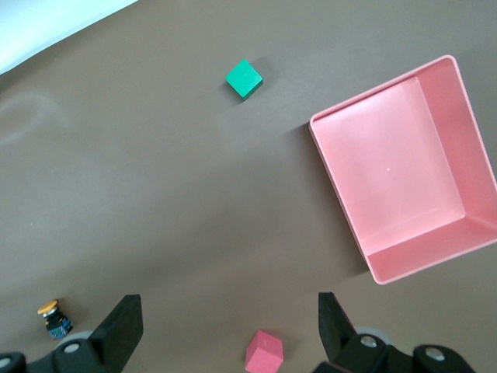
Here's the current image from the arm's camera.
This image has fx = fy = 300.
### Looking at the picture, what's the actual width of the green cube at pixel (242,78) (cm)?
5.3

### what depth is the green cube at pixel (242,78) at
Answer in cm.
53.0

